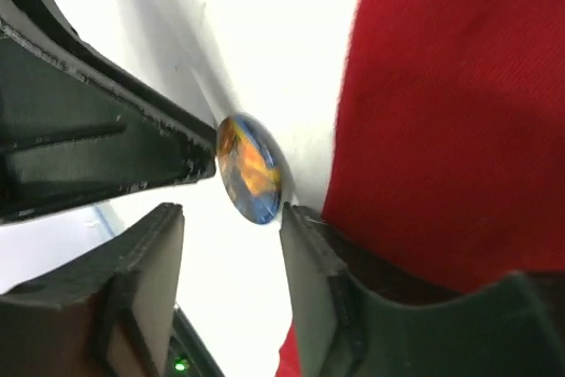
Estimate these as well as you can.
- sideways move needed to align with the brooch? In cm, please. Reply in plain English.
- 0.9 cm right, approximately.
